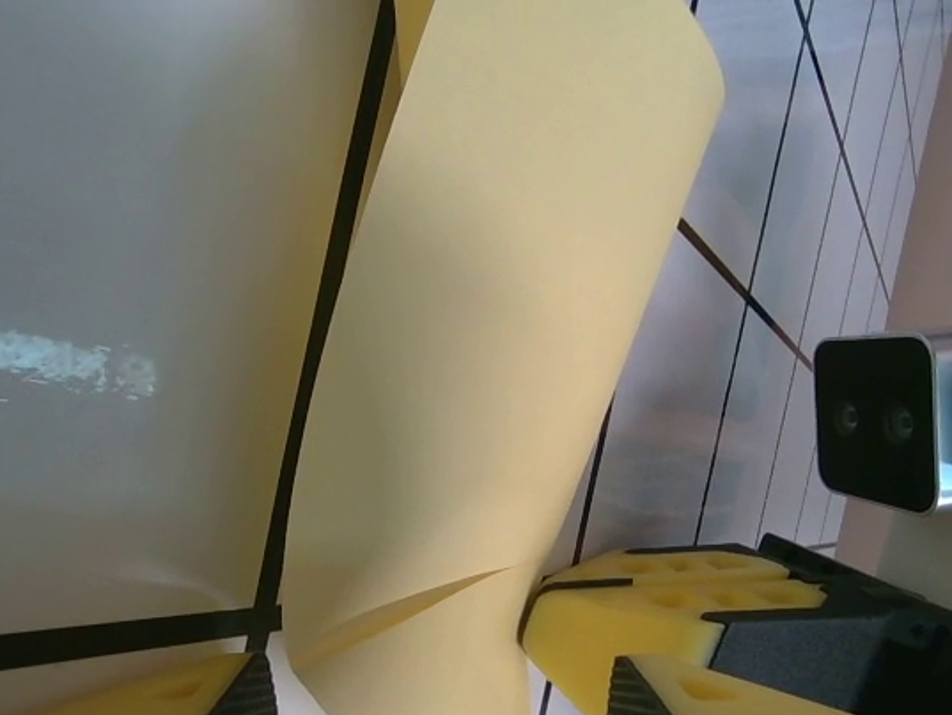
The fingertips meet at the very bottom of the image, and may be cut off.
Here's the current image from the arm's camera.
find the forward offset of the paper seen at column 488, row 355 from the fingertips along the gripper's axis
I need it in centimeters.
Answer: 4.2
